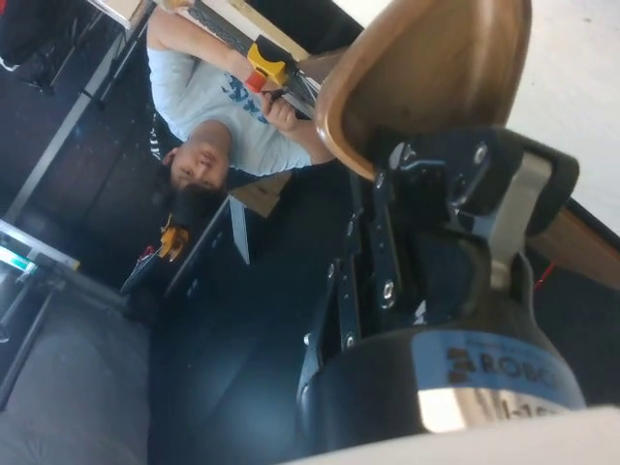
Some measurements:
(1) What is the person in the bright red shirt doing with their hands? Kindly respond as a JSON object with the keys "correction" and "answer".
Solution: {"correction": "The shirt is not bright red; it is a light, whitish colour with a dark print.", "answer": "The person is holding a device with yellow and red parts."}
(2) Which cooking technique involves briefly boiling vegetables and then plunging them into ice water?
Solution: Blanching
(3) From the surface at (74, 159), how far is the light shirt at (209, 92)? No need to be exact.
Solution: About 3.0m apart.
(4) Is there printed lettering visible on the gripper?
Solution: Yes, there is printed lettering on the gripper.
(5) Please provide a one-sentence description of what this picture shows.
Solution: A black robotic gripper is seen close up beside a brown, wood-like curved object, while a person who appears upside down holds a device with yellow and red parts in the background.
